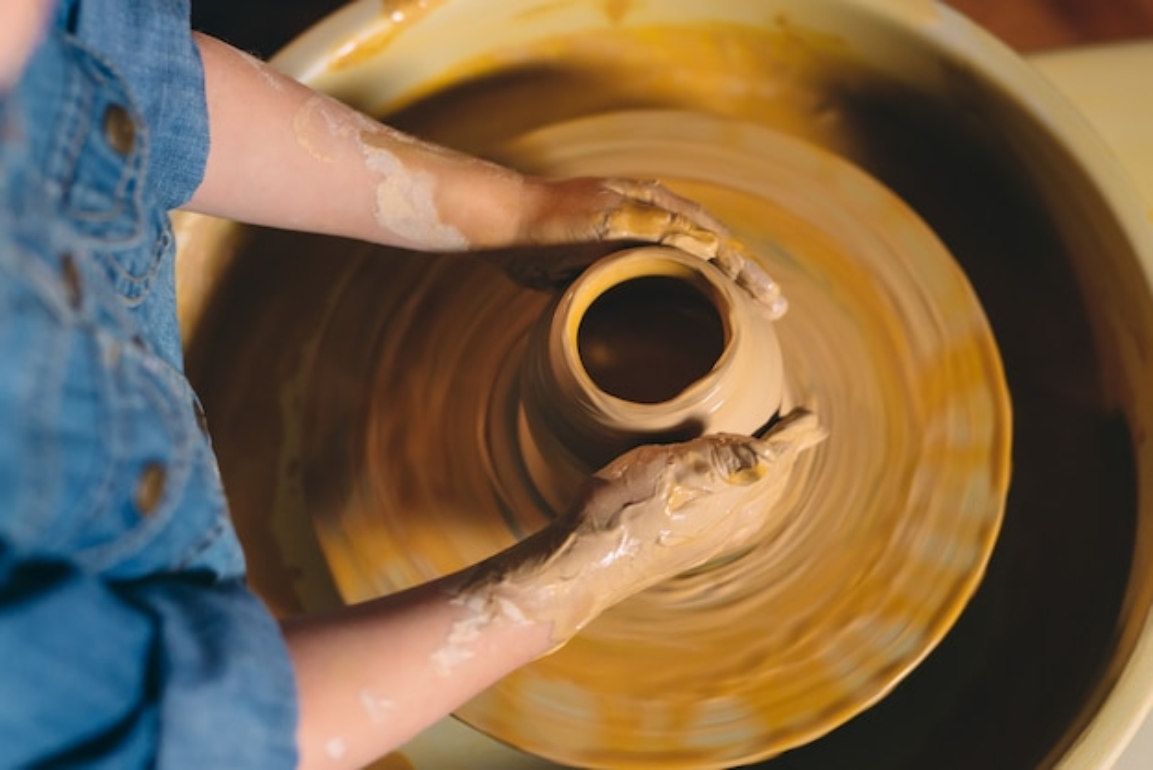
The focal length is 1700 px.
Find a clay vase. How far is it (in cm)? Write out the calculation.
Pixel: (641, 365)
Edges: (518, 426), (767, 308)
Span in pixels = sqrt((767 - 518)^2 + (426 - 308)^2) = 276 px
Actual span ≈ 12.5 cm
Distance from the camera = focal length * actual span / span in pixels = 1700 * 12.5 / 276 = 77.0 cm
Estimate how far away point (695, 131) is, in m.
0.910
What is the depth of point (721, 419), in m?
0.751
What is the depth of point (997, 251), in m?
0.922
